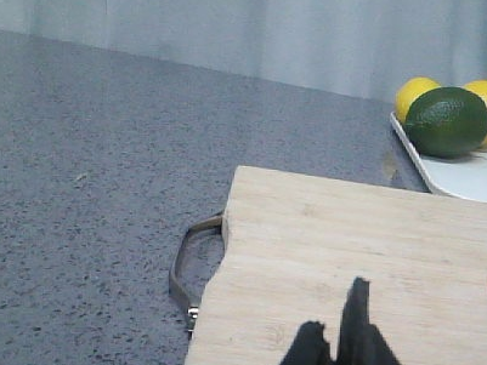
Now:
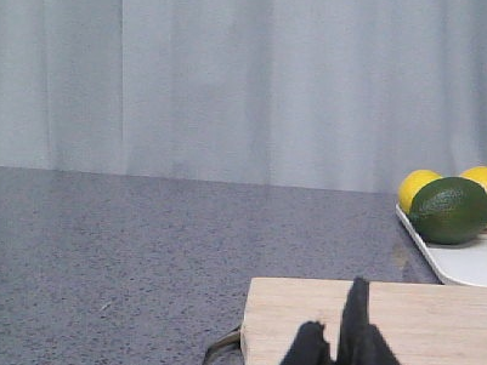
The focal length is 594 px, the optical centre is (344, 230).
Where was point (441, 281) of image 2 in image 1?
[431, 191]
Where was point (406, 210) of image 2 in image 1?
[401, 118]
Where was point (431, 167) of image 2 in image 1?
[431, 76]
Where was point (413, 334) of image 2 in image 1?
[400, 237]
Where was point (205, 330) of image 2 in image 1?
[186, 212]
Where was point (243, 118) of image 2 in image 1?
[238, 0]
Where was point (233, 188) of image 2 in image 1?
[222, 77]
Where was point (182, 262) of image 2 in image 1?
[164, 143]
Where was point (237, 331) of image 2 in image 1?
[219, 216]
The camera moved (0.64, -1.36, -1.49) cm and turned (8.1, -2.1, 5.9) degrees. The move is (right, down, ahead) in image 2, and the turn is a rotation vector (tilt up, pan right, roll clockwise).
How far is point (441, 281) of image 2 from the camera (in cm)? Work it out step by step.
Same point in image 1: (431, 191)
Lens distortion: small
Without the rotation = (431, 191) rotated by (-8.1, 2.1, -5.9) degrees = (453, 265)
Disparity in y = 265 - 281 = -16 px
Pixels from centre = 265 - 230 = 35 px
Depth = (focal length × move down - pixels from centre × move ahead) / disparity = (594 × (-1.36) - 35 × (-1.49)) / (-16) = (-807.84 - (-52.15)) / (-16) = -755.69 / (-16) = 47.2 cm
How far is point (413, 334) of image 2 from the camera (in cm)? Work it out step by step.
Same point in image 1: (400, 237)
Lens distortion: small
Without the rotation = (400, 237) rotated by (-8.1, 2.1, -5.9) degrees = (428, 315)
Disparity in y = 315 - 334 = -19 px
Pixels from centre = 315 - 230 = 85 px
Depth = (focal length × move down - pixels from centre × move ahead) / disparity = (594 × (-1.36) - 85 × (-1.49)) / (-19) = (-807.84 - (-126.65)) / (-19) = -681.19 / (-19) = 35.9 cm
